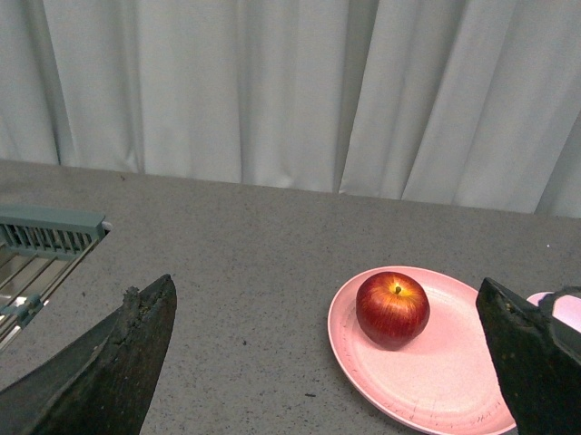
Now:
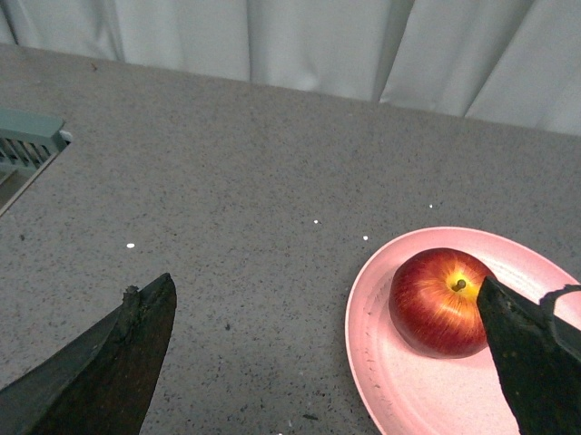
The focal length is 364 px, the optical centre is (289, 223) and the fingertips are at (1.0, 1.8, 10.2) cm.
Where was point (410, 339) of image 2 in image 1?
[372, 333]
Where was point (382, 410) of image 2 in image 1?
[361, 384]
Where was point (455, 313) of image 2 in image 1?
[394, 305]
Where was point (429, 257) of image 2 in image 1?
[377, 276]
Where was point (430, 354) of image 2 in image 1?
[388, 346]
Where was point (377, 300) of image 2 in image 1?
[349, 318]
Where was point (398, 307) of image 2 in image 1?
[360, 310]
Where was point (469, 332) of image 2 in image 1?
[406, 316]
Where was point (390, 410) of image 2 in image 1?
[366, 384]
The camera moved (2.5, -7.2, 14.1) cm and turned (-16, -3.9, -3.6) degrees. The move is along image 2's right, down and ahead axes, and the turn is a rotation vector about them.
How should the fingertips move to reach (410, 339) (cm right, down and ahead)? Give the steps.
Match in image 1: (372, 333)
Lens distortion: small
Without the rotation = (372, 333) rotated by (16, 3.9, 3.6) degrees = (390, 235)
Shift in y = 235 - 339 = -104 px
Pixels from centre = 235 - 223 = 12 px
Depth = (focal length * move down - pixels from centre * move ahead) / shift = (364 * (-7.2) - 12 * 14.1) / (-104) = (-2620.8 - 169.2) / (-104) = -2790 / (-104) = 26.8 cm
Right of the camera = (x - centre x) * depth / focal length = (410 - 289) * 26.8 / 364 = 8.9 cm
Down from the camera = (y - centre y) * depth / focal length = (339 - 223) * 26.8 / 364 = 8.5 cm
Offset = (right, down, depth) - fingertips = (8.9, 8.5, 26.8) - (1.0, 1.8, 10.2) = (7.9, 6.7, 16.6) cm
Would the fingertips close on that exact spot? no
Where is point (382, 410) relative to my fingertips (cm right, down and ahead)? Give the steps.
Match in image 1: (361, 384)
Lens distortion: small
Without the rotation = (361, 384) rotated by (16, 3.9, 3.6) degrees = (374, 279)
Shift in y = 279 - 410 = -131 px
Pixels from centre = 279 - 223 = 56 px
Depth = (focal length * move down - pixels from centre * move ahead) / shift = (364 * (-7.2) - 56 * 14.1) / (-131) = (-2620.8 - 789.6) / (-131) = -3410.4 / (-131) = 26.0 cm
Right of the camera ~ 6.7 cm
Down from the camera ~ 13.5 cm
Offset = (right, down, depth) - fingertips = (6.7, 13.5, 26.0) - (1.0, 1.8, 10.2) = (5.7, 11.7, 15.8) cm
Would the fingertips close on that exact spot? no
